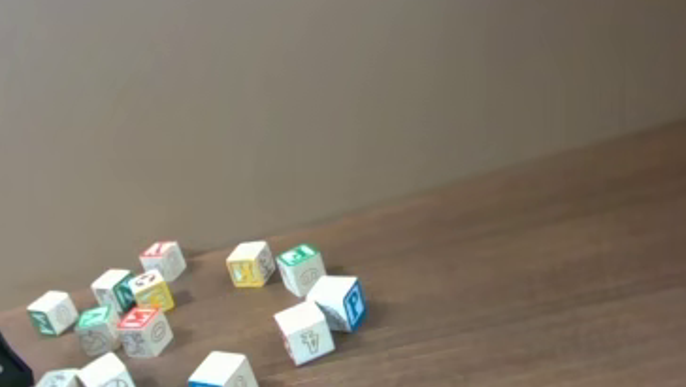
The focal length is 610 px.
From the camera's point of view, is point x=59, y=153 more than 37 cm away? yes
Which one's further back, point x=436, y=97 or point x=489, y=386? point x=436, y=97
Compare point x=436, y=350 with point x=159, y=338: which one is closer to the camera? point x=436, y=350
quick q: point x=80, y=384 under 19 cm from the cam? no
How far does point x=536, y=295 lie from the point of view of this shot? 43.1 cm
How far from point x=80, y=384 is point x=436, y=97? 40.5 cm
